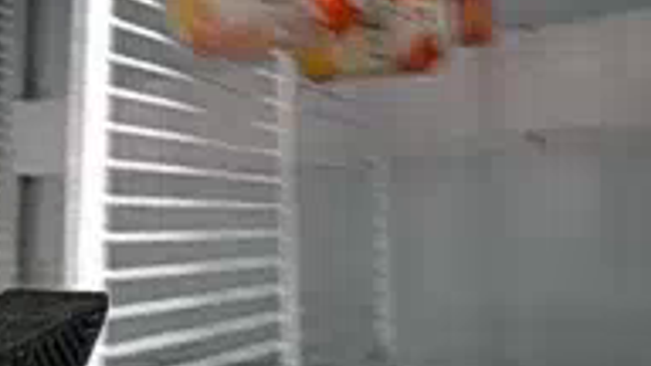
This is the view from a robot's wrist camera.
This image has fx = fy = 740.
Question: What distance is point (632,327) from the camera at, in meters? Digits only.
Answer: 0.538

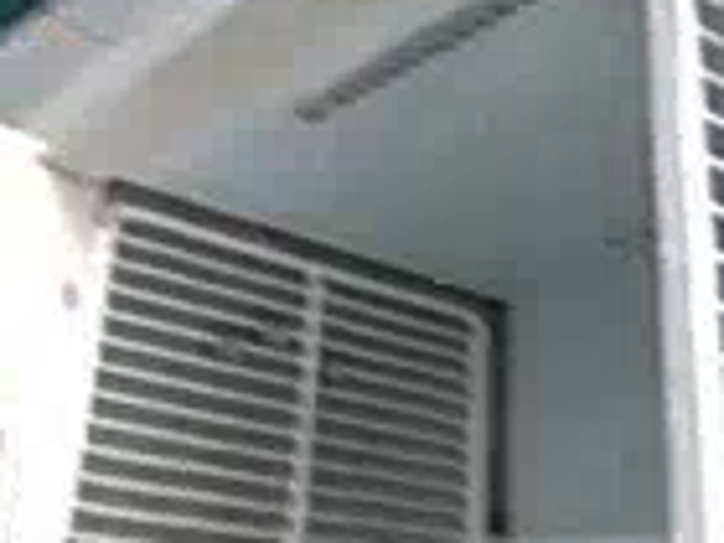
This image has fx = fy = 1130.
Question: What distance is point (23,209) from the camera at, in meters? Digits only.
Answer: 0.706

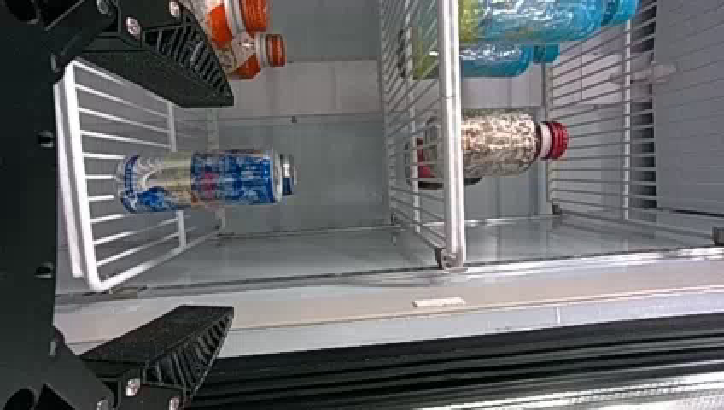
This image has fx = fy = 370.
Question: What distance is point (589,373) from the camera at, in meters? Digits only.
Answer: 0.198

